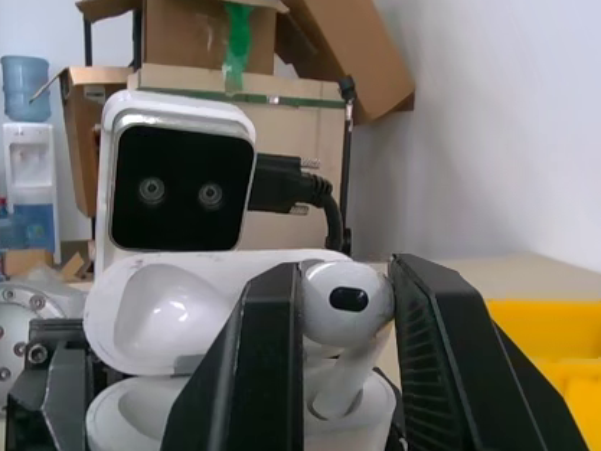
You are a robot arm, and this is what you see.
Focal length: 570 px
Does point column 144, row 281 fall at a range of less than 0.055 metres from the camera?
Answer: no
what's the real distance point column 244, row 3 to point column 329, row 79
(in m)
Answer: 0.226
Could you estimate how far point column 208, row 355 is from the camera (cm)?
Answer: 6.9
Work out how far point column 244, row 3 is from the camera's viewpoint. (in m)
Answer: 1.021
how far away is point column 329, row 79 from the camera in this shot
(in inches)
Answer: 45.2
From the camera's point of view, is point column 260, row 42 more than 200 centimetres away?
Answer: no
